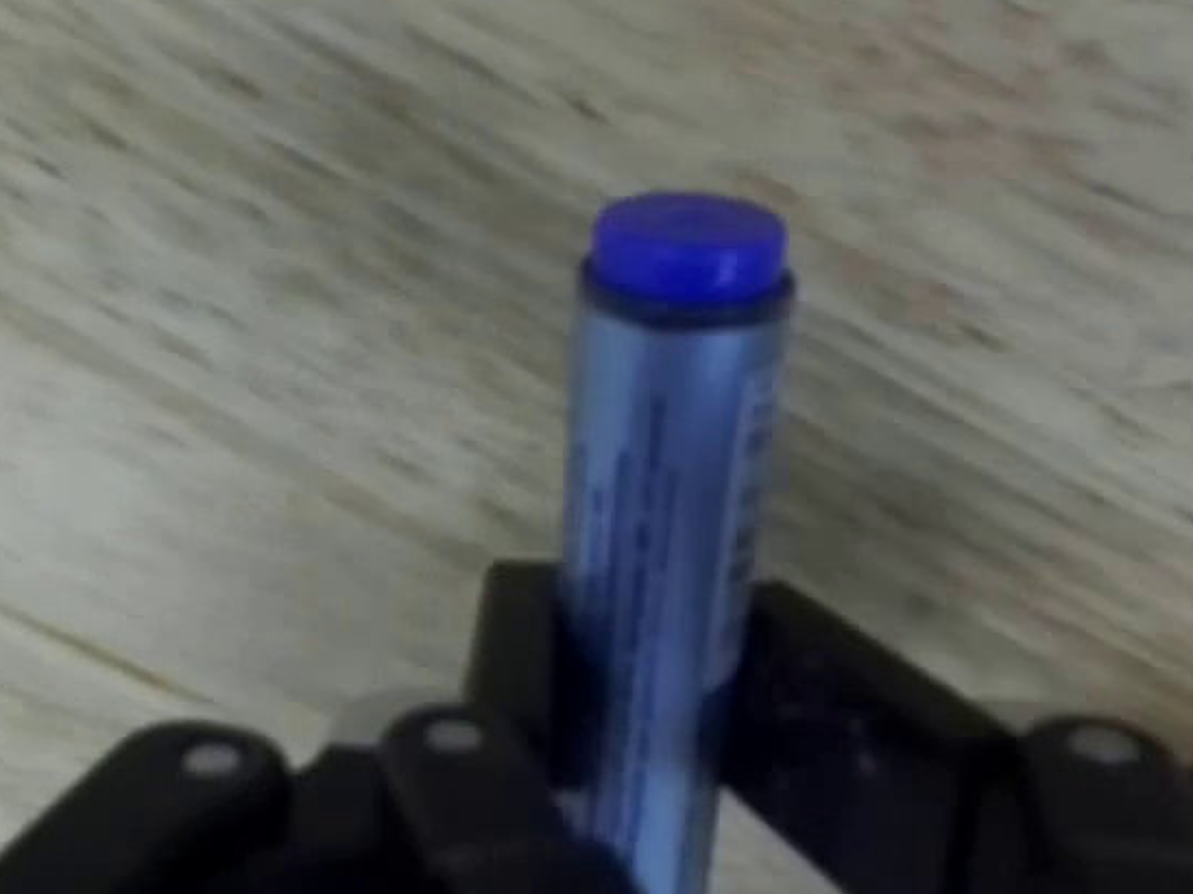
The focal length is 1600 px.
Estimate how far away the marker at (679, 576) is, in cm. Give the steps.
True size ≈ 1.7 cm
Edge pixels: (561, 560), (749, 586)
Size in the image = √((749 - 561)² + (586 - 560)²) = 190 px
Depth = focal length × true size / size in the image = 1600 × 1.7 / 190 = 14.3 cm
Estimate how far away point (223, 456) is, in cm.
19.7
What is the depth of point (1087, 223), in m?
0.168
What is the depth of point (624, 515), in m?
0.142
